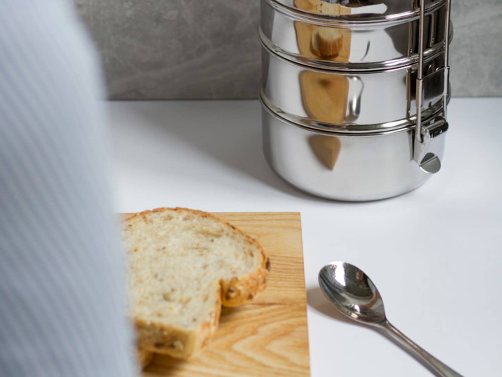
depth at the metal clamp frame near 438,121:
711 mm
grip width for the slice of bread near 186,276:
93 mm
depth to the stainless steel tiffin container near 354,58:
672 mm
measured depth of the bottom tier container near 345,160:
704 mm
